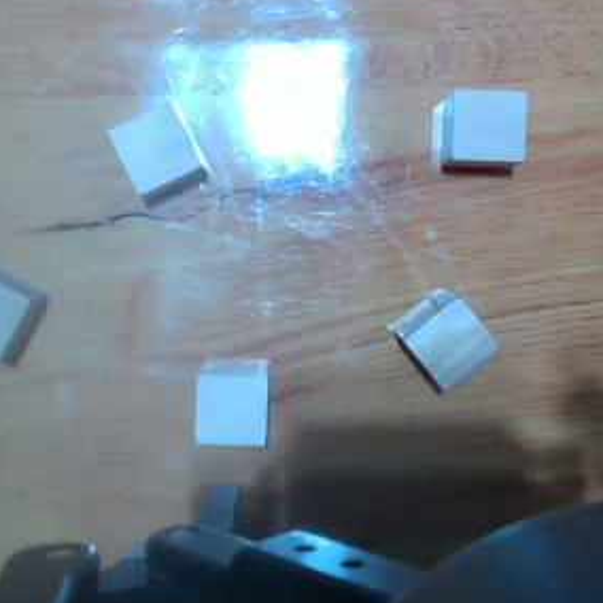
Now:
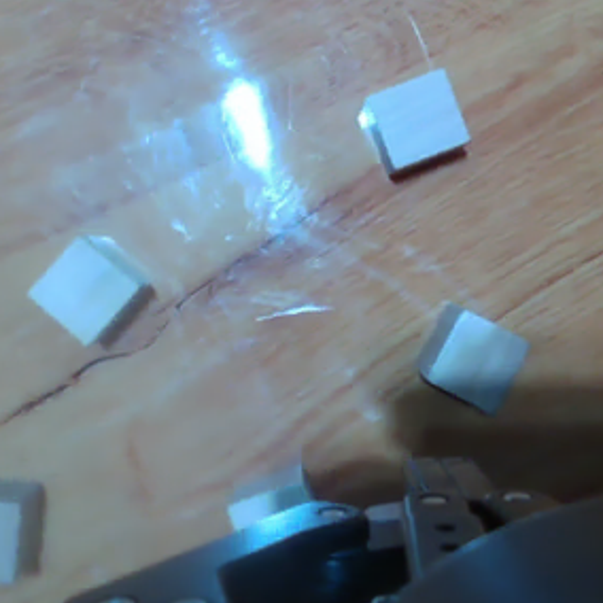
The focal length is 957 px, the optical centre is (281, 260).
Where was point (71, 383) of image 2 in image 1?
[106, 223]
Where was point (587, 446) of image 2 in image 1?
[506, 454]
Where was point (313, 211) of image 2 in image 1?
[366, 167]
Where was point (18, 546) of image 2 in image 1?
[12, 336]
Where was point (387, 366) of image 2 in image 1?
[373, 320]
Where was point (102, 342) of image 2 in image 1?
[147, 201]
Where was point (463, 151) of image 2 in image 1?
[511, 171]
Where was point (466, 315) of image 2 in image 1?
[457, 303]
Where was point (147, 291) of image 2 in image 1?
[202, 174]
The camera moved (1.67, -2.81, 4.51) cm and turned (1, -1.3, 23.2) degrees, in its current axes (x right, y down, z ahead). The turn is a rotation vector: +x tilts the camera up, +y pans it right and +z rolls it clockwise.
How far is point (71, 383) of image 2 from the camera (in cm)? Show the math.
Same point in image 1: (106, 223)
Lens distortion: small
With the camera's turn undone = (106, 223) rotated by (-1, 1.3, -23.2) degrees = (131, 307)
Shift in y = 307 - 383 = -76 px
Pixels from centre = 307 - 260 = 47 px
Depth = (focal length · move down - pixels from centre · move ahead) / shift = (957 · (-2.81) - 47 · 4.51) / (-76) = (-2689.17 - 211.97) / (-76) = -2901.14 / (-76) = 38.2 cm
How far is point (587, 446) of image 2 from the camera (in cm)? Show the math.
Same point in image 1: (506, 454)
Lens distortion: small
With the camera's turn undone = (506, 454) rotated by (-1, 1.3, -23.2) degrees = (591, 362)
Shift in y = 362 - 446 = -84 px
Pixels from centre = 362 - 260 = 102 px
Depth = (focal length · move down - pixels from centre · move ahead) / shift = (957 · (-2.81) - 102 · 4.51) / (-84) = (-2689.17 - 460.02) / (-84) = -3149.19 / (-84) = 37.5 cm
